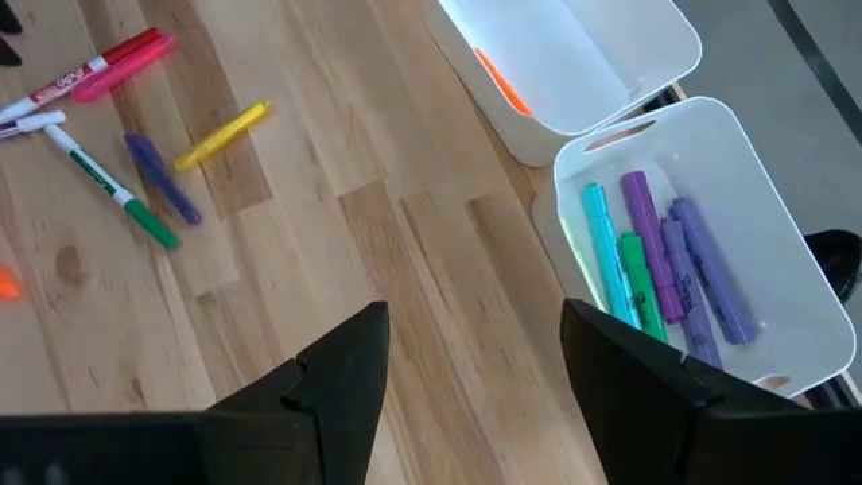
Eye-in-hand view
Query: If you numbered the yellow marker at (232, 130) and the orange marker at (10, 291) from left to right, which would get number 1: the yellow marker at (232, 130) or the orange marker at (10, 291)?
Result: the orange marker
Query: A vertical partition drawn in the image halfway between the green marker at (132, 206) and the blue marker at (614, 278) splits the picture in two. Which part holds the blue marker at (614, 278): right or left?
Result: right
Query: Compared with panning right, does panning the camera left carry less or more chance of the orange marker at (10, 291) blocking the middle of the view?
Result: more
Query: To slide the yellow marker at (232, 130) until it touches the blue marker at (614, 278), which way, right or left, must the yellow marker at (232, 130) be pushed as seen in the image?
Result: right
